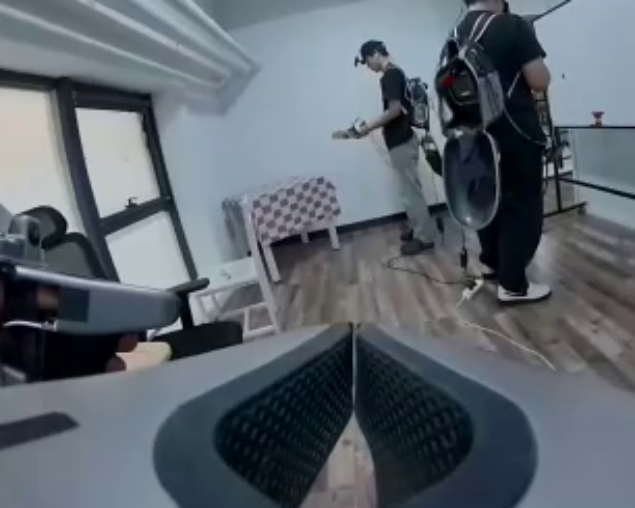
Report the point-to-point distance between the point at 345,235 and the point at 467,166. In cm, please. 224 cm
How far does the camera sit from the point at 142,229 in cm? 220 cm
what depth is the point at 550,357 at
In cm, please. 114 cm
